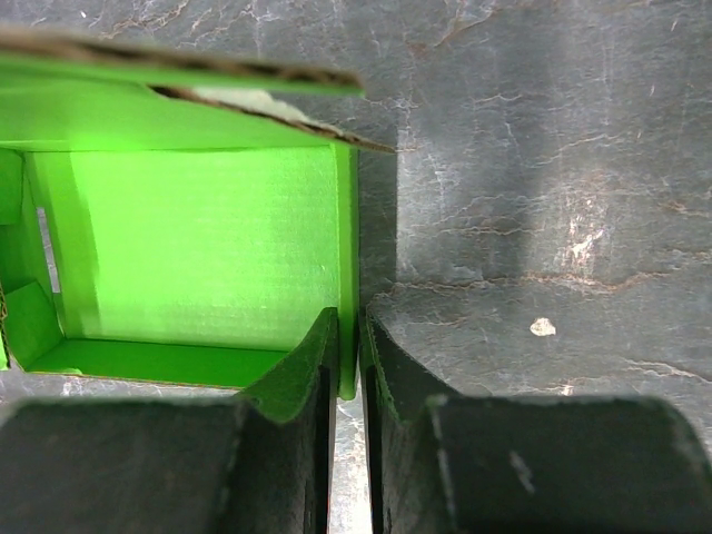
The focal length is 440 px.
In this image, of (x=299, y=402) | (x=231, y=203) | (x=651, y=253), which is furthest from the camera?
(x=231, y=203)

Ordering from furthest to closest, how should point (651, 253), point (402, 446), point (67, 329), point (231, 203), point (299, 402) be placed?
point (67, 329), point (231, 203), point (651, 253), point (299, 402), point (402, 446)

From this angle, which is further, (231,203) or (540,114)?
(231,203)

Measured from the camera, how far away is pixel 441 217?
13.9cm

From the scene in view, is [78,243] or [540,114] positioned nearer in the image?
[540,114]

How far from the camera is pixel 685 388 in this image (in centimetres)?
12.8

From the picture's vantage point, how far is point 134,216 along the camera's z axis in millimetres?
161

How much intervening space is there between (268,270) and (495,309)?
7.9 centimetres

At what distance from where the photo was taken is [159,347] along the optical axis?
6.61 inches

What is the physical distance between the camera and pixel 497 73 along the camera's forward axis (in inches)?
4.86

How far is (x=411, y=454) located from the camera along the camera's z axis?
46 millimetres

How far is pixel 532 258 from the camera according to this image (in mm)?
133

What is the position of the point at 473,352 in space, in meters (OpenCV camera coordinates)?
(0.040, 0.028, 0.146)

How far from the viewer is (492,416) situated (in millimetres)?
33

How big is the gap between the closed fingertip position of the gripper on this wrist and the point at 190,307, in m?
0.062

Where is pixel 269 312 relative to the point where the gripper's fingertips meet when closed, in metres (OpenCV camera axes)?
(-0.029, -0.002, 0.010)

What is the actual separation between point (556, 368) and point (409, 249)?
2.39 inches

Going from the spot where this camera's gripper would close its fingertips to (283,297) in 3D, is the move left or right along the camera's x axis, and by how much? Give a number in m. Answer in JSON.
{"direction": "left", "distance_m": 0.023}

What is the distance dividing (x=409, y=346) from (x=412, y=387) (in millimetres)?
70

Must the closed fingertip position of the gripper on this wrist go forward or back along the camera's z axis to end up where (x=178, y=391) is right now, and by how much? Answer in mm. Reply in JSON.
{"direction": "forward", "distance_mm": 34}

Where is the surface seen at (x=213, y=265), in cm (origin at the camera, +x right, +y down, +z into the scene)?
(-5.2, -0.1, 16.0)

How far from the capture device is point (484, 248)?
137mm

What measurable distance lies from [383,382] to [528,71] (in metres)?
0.095

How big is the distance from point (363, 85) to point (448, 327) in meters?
0.084

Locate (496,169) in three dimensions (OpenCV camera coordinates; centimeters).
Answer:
(4.3, -2.9, 13.0)

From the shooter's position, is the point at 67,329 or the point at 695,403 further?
the point at 67,329
